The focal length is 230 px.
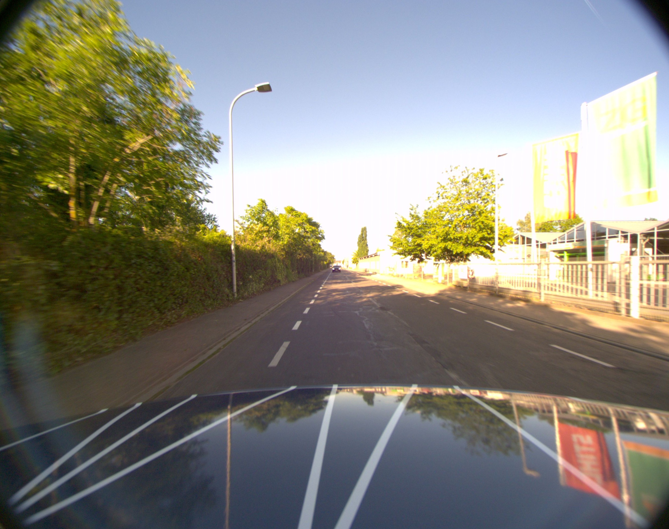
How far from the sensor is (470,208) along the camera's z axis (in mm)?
13505

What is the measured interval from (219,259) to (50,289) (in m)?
5.42

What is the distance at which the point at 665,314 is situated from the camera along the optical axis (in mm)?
5729

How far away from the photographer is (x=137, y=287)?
16.8 ft

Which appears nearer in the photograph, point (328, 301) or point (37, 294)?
point (37, 294)

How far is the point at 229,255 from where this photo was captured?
960 cm

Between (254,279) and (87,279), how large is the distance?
27.4ft

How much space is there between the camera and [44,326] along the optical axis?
11.4ft

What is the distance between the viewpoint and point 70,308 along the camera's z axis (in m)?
3.95

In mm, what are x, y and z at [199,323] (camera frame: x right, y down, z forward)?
(-3888, 1591, 6690)

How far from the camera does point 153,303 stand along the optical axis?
553 centimetres

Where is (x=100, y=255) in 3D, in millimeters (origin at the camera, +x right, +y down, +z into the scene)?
(-4255, -207, 4239)

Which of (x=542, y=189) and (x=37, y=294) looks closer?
(x=37, y=294)

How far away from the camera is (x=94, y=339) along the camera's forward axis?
13.6 feet

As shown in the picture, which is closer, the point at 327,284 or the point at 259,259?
the point at 259,259

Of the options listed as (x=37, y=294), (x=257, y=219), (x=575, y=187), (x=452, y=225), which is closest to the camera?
(x=37, y=294)

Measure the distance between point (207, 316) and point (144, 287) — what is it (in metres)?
2.37

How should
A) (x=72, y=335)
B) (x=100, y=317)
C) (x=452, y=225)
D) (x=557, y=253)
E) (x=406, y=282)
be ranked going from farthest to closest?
(x=557, y=253), (x=406, y=282), (x=452, y=225), (x=100, y=317), (x=72, y=335)

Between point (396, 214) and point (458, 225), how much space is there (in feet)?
20.8

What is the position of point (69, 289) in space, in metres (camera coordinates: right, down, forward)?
(-4.32, 0.37, 3.81)

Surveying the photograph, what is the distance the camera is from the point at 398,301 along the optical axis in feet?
30.2

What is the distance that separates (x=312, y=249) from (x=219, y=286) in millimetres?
22076

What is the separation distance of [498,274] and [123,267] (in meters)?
13.9
